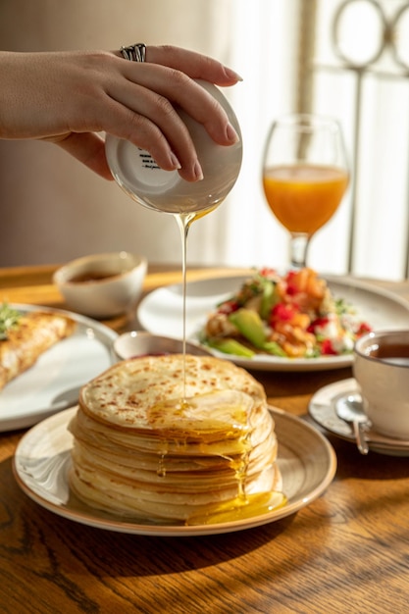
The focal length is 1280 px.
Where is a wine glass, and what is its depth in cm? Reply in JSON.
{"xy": [304, 177], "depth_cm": 139.6}
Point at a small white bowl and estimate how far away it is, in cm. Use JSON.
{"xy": [152, 345], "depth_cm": 112.3}
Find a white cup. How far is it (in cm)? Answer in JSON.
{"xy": [171, 181], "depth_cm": 84.0}
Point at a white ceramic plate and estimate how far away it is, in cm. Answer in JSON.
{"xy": [57, 498], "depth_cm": 90.5}
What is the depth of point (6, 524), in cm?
90.6
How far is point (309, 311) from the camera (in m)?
1.31
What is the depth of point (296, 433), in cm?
98.3
